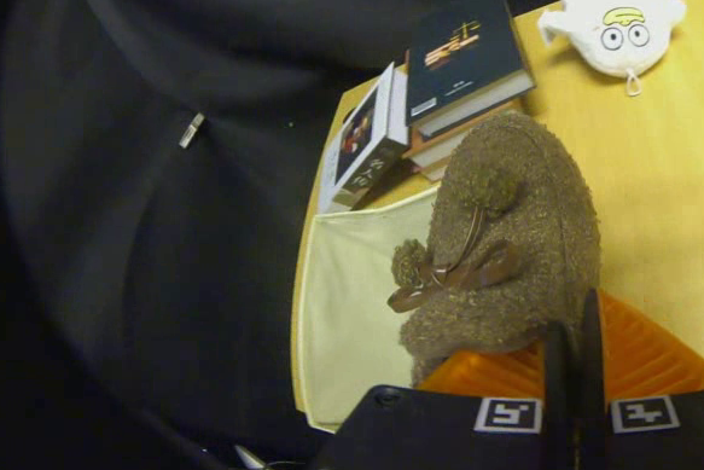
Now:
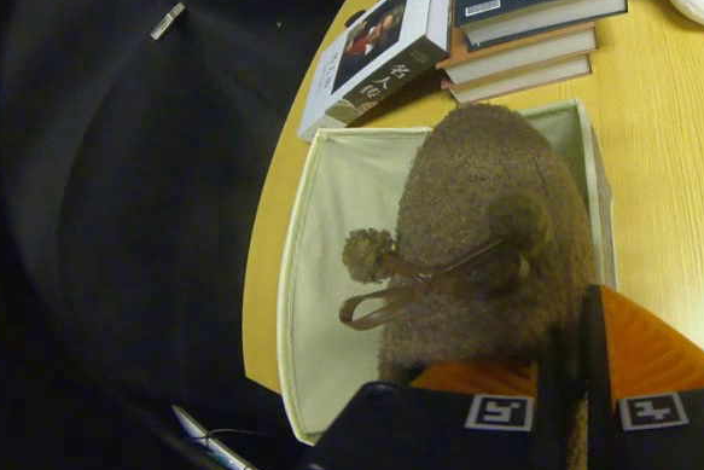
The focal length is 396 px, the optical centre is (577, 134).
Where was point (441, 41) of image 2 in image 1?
[401, 137]
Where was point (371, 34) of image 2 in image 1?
[355, 134]
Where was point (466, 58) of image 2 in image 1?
[424, 147]
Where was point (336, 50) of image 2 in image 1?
[335, 147]
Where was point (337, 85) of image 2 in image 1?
[338, 177]
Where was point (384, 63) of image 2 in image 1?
[364, 159]
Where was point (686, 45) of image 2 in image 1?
[606, 98]
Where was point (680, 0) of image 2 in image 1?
[590, 60]
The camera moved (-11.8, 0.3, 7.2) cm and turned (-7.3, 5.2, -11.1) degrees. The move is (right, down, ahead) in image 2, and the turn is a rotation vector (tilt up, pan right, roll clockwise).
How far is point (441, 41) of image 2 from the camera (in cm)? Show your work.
Same point in image 1: (401, 137)
Lens distortion: too large to triangulate
Depth ≈ 37.5 cm
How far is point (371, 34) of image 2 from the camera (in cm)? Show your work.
Same point in image 1: (355, 134)
Lens distortion: too large to triangulate
Depth ≈ 44.4 cm
